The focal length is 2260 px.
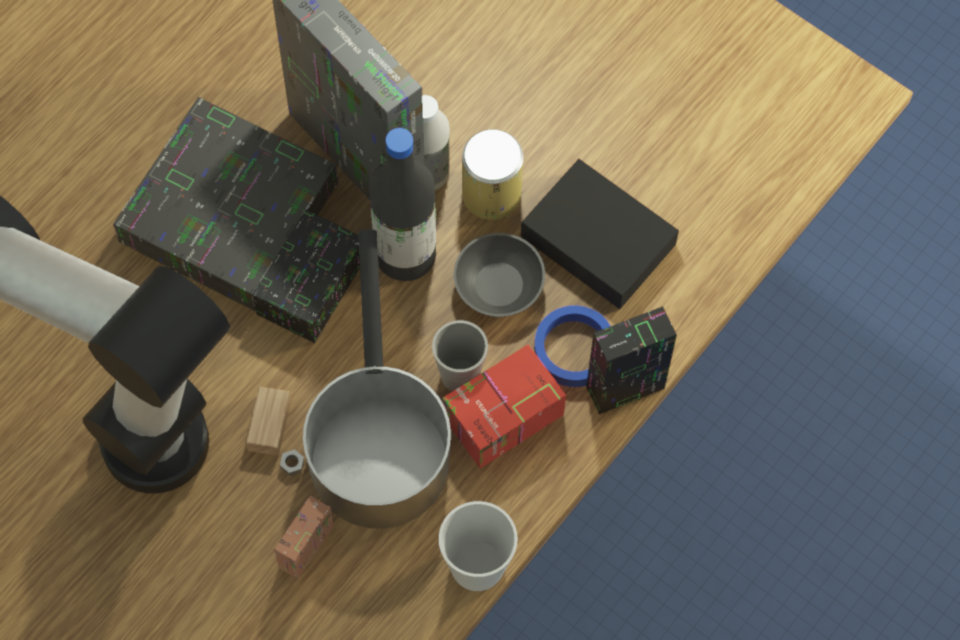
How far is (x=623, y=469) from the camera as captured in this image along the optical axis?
11.756 feet

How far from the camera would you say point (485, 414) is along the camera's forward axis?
2646 mm

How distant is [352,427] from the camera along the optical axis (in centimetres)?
270.4

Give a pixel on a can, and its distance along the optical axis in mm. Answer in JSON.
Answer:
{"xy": [492, 174], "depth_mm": 2720}

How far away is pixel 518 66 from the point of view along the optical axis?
9.528ft

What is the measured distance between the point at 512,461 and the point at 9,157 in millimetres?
749

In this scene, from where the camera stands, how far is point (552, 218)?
9.091ft

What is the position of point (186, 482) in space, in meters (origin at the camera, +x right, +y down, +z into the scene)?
(-0.347, 0.192, 2.674)

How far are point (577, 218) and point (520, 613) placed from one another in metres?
0.923

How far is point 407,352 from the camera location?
108.15 inches

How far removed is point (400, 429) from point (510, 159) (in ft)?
1.152

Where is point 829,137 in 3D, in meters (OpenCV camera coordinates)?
(0.443, -0.231, 2.867)

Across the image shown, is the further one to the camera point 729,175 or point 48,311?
point 729,175

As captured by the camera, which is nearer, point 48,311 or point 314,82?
point 48,311

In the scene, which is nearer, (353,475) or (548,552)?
(353,475)

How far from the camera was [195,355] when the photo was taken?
88.65 inches

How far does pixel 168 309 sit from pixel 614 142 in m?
0.819

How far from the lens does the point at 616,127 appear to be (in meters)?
2.870
